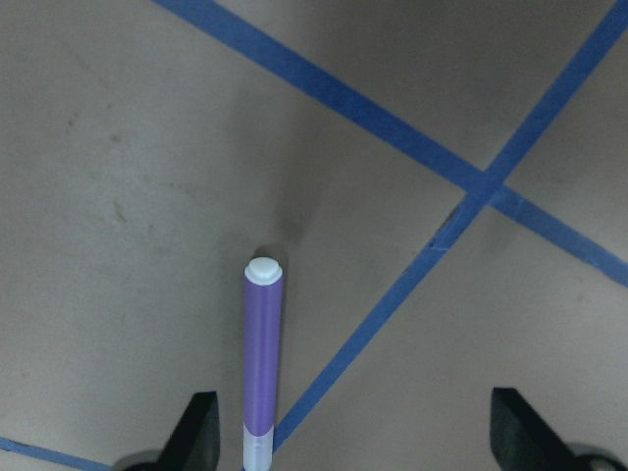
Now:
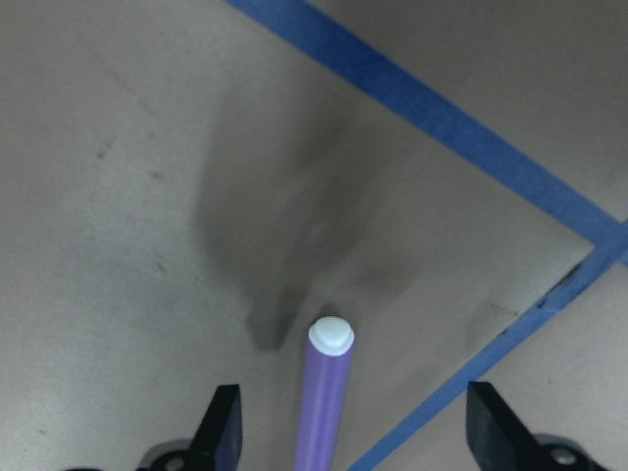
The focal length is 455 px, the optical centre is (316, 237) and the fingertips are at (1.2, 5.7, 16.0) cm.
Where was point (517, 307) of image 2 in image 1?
[414, 247]
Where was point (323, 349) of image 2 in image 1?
[256, 281]
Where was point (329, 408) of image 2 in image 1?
[267, 335]
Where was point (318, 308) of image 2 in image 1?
[252, 250]
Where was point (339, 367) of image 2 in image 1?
[270, 295]
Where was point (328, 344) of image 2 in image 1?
[259, 277]
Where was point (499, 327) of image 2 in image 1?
[403, 264]
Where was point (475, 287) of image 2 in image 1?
[377, 230]
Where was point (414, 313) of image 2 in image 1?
[332, 253]
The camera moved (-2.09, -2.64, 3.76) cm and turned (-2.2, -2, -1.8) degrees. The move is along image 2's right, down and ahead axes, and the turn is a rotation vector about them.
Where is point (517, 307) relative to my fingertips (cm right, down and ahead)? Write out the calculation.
In image 1: (414, 247)
Lens distortion: small
With the camera's turn undone = (414, 247) rotated by (2.2, 2, 1.8) degrees = (431, 233)
Parallax in x = 431 − 517 = -86 px
Pixels from centre = 431 − 316 = 115 px
Depth = (focal length × move right − pixels from centre × move ahead) ÷ parallax = (455 × (-2.09) − 115 × 3.76) ÷ (-86) = (-950.95 − 432.4) ÷ (-86) = -1383.35 ÷ (-86) = 16.1 cm
Right of the camera = (x − centre x) × depth ÷ focal length = (517 − 316) × 16.1 ÷ 455 = 7.1 cm
Down from the camera = (y − centre y) × depth ÷ focal length = (307 − 237) × 16.1 ÷ 455 = 2.5 cm
From the fingertips = (right, down, depth) − fingertips = (7.1, 2.5, 16.1) − (1.2, 5.7, 16.0) = (5.9, -3.2, 0.1) cm
If I closed now, would that point be between the fingertips? no
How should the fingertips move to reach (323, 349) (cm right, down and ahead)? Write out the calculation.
In image 1: (256, 281)
Lens distortion: small
With the camera's turn undone = (256, 281) rotated by (2.2, 2, 1.8) degrees = (271, 262)
Parallax in y = 262 − 349 = -87 px
Pixels from centre = 262 − 237 = 25 px
Depth = (focal length × move down − pixels from centre × move ahead) ÷ parallax = (455 × (-2.64) − 25 × 3.76) ÷ (-87) = (-1201.2 − 94) ÷ (-87) = -1295.2 ÷ (-87) = 14.9 cm
Right of the camera = (x − centre x) × depth ÷ focal length = (323 − 316) × 14.9 ÷ 455 = 0.2 cm
Down from the camera = (y − centre y) × depth ÷ focal length = (349 − 237) × 14.9 ÷ 455 = 3.7 cm
From the fingertips = (right, down, depth) − fingertips = (0.2, 3.7, 14.9) − (1.2, 5.7, 16.0) = (-1.0, -2.0, -1.1) cm
If I closed now, would that point be between the fingertips? no
